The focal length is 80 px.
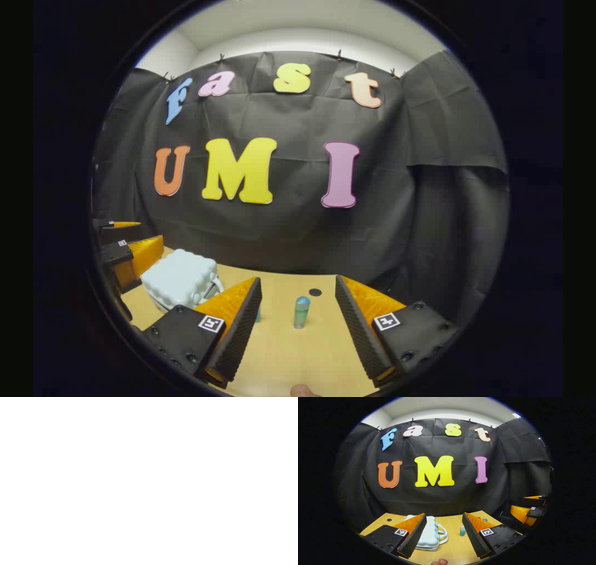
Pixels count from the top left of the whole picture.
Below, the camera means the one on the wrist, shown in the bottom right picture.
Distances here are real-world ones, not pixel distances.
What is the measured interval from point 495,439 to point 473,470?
624 millimetres

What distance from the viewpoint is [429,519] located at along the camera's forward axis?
1.170ft

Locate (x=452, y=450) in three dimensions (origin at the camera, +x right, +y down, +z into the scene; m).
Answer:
(0.051, -0.311, 0.598)

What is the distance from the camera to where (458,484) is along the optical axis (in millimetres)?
598

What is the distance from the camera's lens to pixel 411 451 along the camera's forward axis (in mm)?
562

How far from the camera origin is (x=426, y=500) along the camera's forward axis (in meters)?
0.577

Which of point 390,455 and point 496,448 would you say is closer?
point 390,455

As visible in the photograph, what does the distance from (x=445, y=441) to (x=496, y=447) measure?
0.596 m

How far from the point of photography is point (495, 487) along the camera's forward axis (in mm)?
634

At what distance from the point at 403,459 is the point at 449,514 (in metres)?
0.709

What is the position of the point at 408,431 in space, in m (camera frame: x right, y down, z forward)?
(-0.414, -0.624, 0.536)

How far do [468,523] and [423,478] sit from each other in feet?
1.758

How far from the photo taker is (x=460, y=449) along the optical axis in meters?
0.605

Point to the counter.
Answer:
(456, 546)

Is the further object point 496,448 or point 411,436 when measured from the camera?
point 496,448

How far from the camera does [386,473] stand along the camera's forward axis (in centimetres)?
53.3

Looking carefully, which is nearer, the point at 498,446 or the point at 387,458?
the point at 387,458

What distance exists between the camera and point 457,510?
0.621 metres
